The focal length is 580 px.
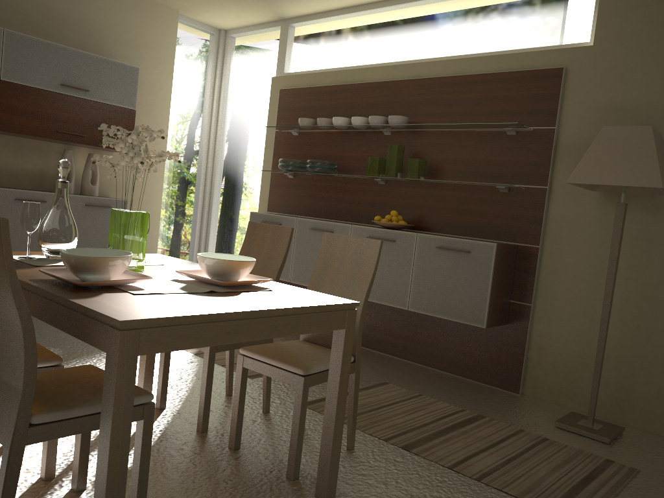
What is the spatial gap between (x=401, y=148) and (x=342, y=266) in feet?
6.44

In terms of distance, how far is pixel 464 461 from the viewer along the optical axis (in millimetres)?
2765

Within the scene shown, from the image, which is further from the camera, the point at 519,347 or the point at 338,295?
the point at 519,347

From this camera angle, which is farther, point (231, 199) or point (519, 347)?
point (231, 199)

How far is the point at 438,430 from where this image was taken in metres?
3.13

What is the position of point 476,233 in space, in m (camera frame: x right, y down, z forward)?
(1.07, -0.12, 4.24)

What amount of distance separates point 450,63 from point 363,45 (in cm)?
104

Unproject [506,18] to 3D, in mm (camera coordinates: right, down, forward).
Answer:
(1304, -1721, 4292)

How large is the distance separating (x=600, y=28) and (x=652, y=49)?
37cm

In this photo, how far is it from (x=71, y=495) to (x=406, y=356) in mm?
2963

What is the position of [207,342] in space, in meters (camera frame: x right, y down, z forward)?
(-0.37, 0.28, 1.71)

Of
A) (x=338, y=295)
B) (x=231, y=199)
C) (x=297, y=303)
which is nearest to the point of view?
(x=297, y=303)

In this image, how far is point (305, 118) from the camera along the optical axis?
510 centimetres

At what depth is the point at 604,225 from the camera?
3702 millimetres

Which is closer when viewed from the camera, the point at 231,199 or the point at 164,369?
the point at 164,369

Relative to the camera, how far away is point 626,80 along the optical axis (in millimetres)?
3633

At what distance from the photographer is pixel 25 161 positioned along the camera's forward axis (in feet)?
16.4

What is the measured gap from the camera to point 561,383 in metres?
3.85

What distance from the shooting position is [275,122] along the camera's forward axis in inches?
226

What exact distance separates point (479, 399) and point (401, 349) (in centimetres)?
97

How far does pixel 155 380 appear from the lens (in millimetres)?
3446

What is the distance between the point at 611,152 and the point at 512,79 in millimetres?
1124

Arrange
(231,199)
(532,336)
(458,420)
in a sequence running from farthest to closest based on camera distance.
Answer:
(231,199), (532,336), (458,420)
